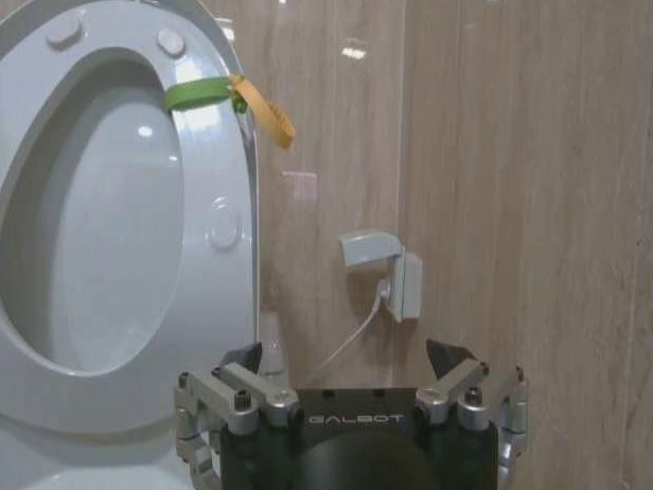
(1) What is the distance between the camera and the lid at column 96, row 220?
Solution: 45.8 cm
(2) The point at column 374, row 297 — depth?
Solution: 76.8 cm
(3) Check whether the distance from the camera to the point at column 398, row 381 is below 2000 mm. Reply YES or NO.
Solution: YES
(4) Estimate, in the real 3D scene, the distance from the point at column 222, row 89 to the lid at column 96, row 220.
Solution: 21.0 cm
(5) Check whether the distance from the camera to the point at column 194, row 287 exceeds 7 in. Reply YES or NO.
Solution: YES
